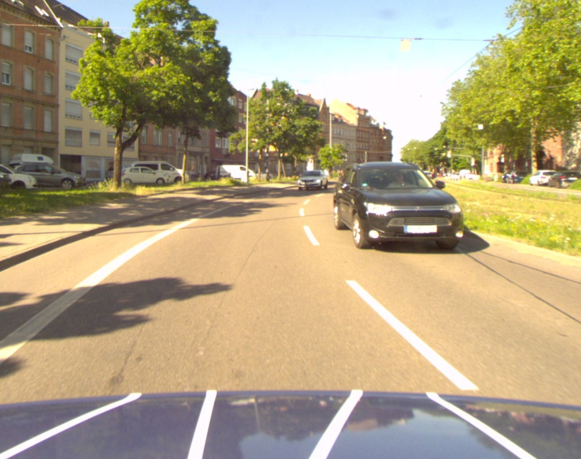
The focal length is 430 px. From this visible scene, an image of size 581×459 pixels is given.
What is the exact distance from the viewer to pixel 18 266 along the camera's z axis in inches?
266

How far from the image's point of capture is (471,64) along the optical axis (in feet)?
183

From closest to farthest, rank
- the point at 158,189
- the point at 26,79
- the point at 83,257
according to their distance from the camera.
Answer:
the point at 83,257 → the point at 158,189 → the point at 26,79

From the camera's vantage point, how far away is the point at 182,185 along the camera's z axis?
94.2 feet

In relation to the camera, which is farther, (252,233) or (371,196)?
(252,233)

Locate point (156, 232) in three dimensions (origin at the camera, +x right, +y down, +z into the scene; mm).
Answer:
(-3755, 90, 11381)

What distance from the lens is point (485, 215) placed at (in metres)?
13.4

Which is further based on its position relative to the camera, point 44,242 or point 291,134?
point 291,134

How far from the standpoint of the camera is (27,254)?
7.35m

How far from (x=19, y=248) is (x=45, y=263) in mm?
1093

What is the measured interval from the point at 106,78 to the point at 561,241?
17.0m

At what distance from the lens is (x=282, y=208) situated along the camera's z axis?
18.9m

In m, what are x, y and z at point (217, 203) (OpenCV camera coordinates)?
(-4.02, -1.36, 22.13)

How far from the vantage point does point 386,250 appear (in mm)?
9243

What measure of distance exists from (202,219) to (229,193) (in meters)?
12.5

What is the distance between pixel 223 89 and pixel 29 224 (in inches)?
630

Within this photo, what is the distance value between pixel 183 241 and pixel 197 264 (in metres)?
2.54

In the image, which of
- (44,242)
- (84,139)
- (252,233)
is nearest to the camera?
(44,242)

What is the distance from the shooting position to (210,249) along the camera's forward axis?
912 cm

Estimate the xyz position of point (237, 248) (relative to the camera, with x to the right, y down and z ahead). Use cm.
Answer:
(-120, 40, 909)

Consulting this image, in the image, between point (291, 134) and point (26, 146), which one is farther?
point (291, 134)

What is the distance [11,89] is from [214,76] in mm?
19489

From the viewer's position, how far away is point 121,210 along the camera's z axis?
51.6 feet
